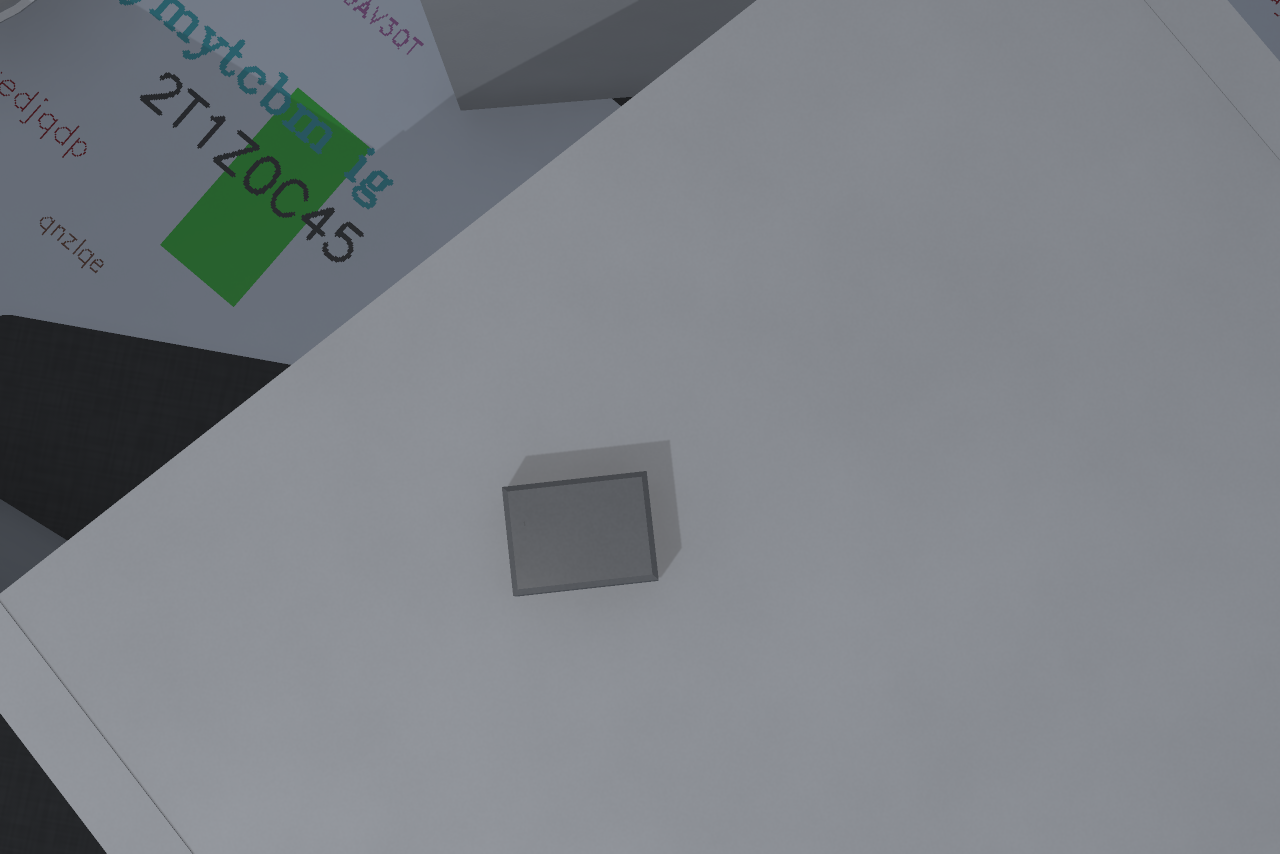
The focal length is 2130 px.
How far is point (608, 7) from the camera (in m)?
0.666
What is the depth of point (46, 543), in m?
0.719
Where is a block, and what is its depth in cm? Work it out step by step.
Location: (580, 533)
Edge pixels: (508, 541), (652, 525)
Size in pixels = √((652 - 508)² + (541 - 525)²) = 145 px
Physical size ≈ 3.3 cm
Depth = focal length · physical size / size in pixels = 2130 · 3.3 / 145 = 48.5 cm
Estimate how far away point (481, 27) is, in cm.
67.6
